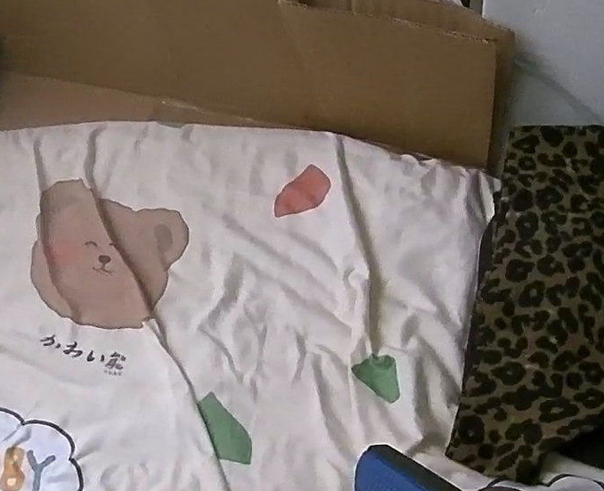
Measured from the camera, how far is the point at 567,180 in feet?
2.16

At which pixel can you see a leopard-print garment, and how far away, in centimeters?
(576, 296), 58.4 centimeters

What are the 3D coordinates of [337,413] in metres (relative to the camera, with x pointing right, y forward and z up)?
(0.035, 0.606, -0.154)

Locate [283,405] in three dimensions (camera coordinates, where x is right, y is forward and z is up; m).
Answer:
(-0.015, 0.616, -0.151)

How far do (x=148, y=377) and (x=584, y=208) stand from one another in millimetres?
478

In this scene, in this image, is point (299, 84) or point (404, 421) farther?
point (299, 84)

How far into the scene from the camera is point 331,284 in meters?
0.69

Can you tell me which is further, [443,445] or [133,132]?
[133,132]

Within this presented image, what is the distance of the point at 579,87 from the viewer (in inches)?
25.52

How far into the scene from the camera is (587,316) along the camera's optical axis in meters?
0.58

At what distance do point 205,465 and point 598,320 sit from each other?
0.39m

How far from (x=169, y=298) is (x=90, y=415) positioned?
0.15 meters

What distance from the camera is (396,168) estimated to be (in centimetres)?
77.2

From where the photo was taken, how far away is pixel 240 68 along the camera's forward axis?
809mm

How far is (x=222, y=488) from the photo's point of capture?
0.57 m

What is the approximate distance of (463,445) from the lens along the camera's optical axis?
1.843ft

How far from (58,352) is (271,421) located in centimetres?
24.4
